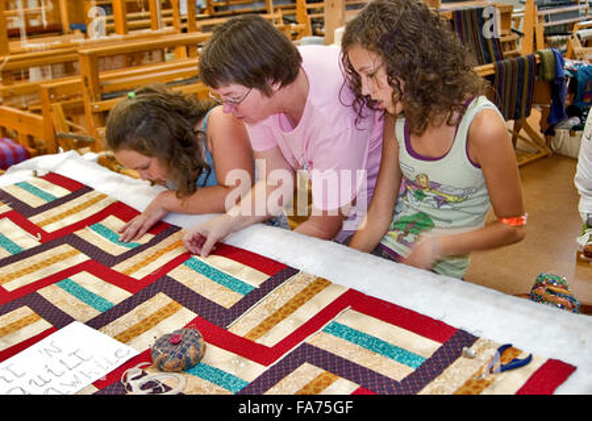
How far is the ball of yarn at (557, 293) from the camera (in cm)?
137.5
